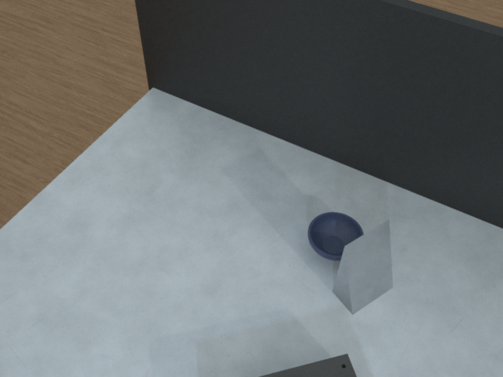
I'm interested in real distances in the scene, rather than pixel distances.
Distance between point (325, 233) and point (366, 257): 127mm
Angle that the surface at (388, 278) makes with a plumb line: 21°
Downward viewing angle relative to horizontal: 50°
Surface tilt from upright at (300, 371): 90°
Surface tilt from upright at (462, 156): 0°
